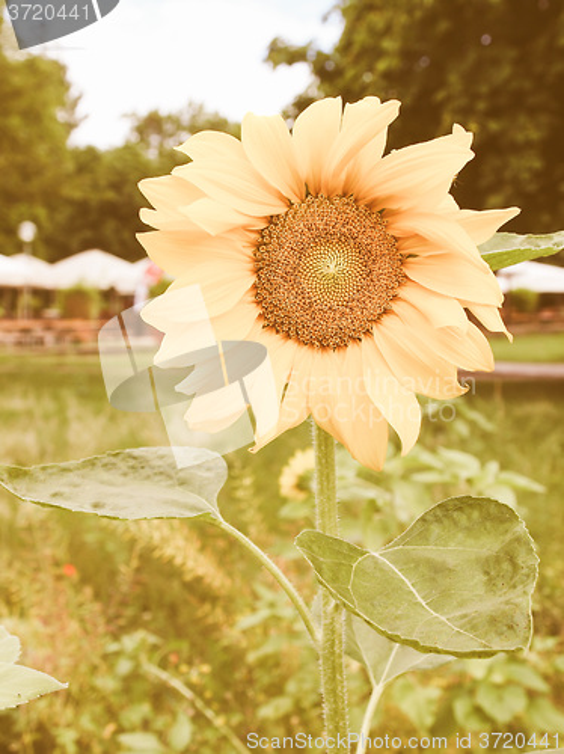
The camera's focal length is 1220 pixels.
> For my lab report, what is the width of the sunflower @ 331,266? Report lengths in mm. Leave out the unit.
207
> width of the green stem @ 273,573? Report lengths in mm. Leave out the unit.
5
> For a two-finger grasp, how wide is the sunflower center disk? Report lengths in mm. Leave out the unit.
82
